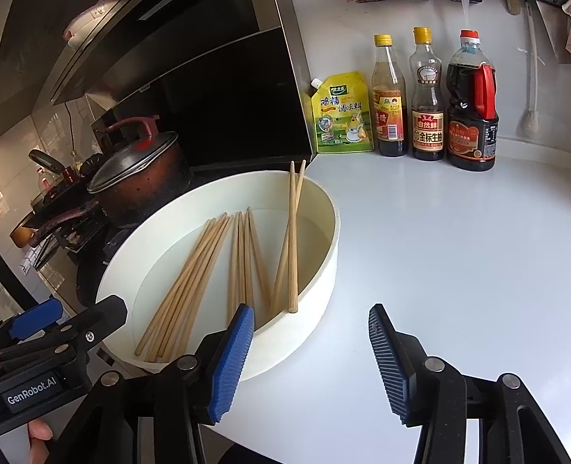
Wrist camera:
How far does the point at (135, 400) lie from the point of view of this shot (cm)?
6
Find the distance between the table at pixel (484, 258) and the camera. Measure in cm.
25
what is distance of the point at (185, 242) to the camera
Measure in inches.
15
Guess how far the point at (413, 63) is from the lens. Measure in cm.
37
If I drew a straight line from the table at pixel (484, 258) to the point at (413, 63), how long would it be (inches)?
14
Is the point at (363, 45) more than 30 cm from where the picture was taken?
yep
